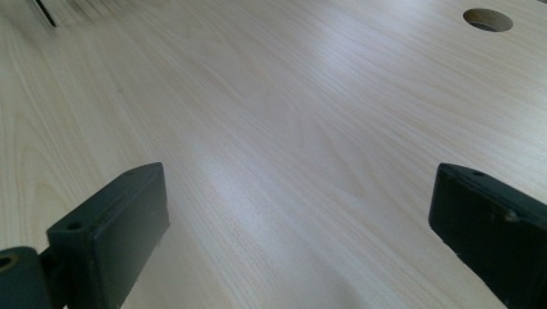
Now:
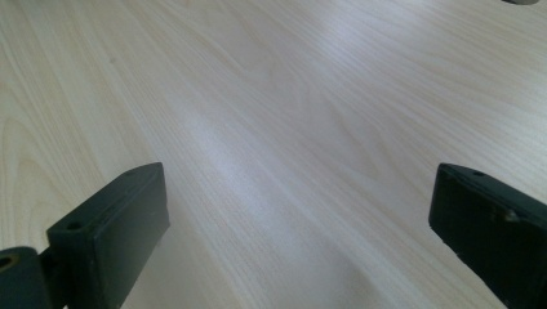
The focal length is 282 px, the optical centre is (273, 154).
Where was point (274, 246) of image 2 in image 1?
[269, 261]
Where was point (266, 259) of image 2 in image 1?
[262, 273]
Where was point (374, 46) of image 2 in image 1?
[361, 73]
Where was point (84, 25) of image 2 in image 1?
[94, 57]
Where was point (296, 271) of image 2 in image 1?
[289, 283]
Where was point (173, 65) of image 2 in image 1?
[176, 93]
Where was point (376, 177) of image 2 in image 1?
[361, 195]
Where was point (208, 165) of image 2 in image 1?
[208, 187]
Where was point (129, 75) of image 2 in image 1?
[136, 104]
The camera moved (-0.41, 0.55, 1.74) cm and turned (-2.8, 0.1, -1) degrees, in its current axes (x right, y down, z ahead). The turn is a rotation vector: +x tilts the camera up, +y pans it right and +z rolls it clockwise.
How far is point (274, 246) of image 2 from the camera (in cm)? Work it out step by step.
In image 1: (269, 261)
Lens distortion: small
With the camera's turn undone = (269, 261) rotated by (2.8, -0.1, 1) degrees = (267, 245)
Parallax in x = 267 − 274 = -7 px, too small to triangulate
Estimated depth ≈ 14.8 cm
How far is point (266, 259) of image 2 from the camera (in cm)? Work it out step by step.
In image 1: (262, 273)
Lens distortion: small
With the camera's turn undone = (262, 273) rotated by (2.8, -0.1, 1) degrees = (260, 257)
Parallax in x = 260 − 266 = -6 px, too small to triangulate
Estimated depth ≈ 14.4 cm
